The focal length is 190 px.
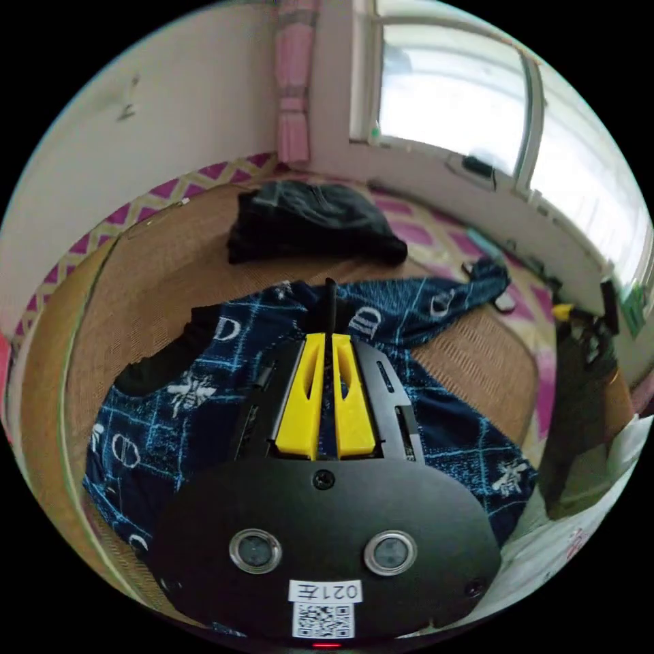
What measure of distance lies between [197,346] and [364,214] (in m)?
0.609

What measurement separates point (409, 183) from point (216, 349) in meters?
1.641

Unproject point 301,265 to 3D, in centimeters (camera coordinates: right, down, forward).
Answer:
(-8.6, -20.4, 54.4)

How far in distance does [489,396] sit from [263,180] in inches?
86.22

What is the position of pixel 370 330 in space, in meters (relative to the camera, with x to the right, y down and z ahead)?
(0.084, -0.008, 0.400)

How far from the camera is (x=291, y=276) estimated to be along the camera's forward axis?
0.513m

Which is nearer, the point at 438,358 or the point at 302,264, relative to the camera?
the point at 438,358

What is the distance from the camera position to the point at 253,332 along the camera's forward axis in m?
0.388

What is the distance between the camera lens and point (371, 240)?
529mm

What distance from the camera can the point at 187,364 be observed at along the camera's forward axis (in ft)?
1.069

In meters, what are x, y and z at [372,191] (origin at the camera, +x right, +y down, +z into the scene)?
(0.329, -1.098, 1.220)

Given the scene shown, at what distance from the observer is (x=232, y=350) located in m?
0.355

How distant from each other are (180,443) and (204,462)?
0.191 feet

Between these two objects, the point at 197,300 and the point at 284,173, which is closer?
the point at 197,300

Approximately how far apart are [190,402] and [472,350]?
24.92 inches

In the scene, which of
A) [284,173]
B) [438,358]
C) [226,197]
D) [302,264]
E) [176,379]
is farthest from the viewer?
[284,173]

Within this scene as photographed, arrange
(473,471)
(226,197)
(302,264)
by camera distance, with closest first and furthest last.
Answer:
1. (473,471)
2. (302,264)
3. (226,197)

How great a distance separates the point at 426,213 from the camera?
1039mm

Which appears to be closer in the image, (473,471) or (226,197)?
(473,471)

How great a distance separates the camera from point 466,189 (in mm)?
861

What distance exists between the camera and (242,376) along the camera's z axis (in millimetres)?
324

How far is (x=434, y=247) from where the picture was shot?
0.724 m

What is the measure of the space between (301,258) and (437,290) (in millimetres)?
419
